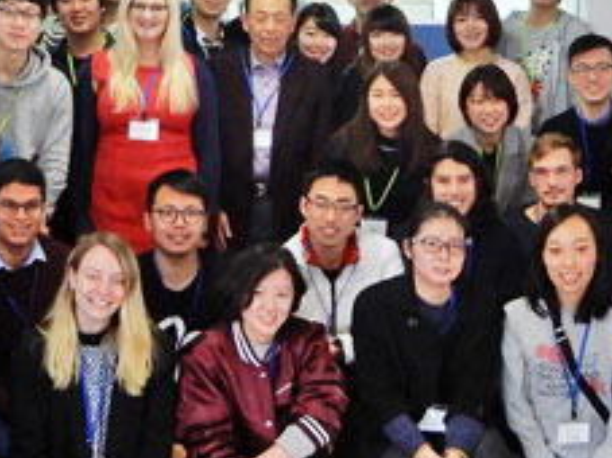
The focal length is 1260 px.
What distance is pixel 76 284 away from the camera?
3.13 meters

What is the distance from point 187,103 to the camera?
394cm

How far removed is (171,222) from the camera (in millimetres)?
3533

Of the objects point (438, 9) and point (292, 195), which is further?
point (438, 9)

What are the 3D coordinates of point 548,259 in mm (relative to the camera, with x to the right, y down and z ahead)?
(638, 81, 3265)

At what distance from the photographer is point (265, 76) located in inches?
168

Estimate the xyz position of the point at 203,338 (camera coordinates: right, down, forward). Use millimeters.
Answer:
(-270, 292, 3378)

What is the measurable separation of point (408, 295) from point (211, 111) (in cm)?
100

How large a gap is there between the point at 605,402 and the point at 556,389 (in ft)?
0.45

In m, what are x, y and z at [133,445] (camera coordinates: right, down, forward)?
(-0.42, 0.53, 3.09)

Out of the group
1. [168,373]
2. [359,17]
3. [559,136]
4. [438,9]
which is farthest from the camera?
[438,9]

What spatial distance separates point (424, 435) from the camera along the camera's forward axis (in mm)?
3371

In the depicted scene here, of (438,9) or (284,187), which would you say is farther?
(438,9)

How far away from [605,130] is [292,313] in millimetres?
1332

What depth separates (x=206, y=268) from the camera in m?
3.82

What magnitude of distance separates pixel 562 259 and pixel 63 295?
49.7 inches

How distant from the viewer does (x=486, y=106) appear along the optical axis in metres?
3.96

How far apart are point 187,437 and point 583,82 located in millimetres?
1744

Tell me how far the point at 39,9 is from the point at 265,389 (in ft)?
4.54

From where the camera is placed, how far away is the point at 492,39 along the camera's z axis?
14.4ft

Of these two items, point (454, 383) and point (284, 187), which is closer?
point (454, 383)

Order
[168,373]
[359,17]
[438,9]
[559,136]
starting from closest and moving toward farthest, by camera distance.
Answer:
[168,373]
[559,136]
[359,17]
[438,9]

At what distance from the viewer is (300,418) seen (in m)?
3.30
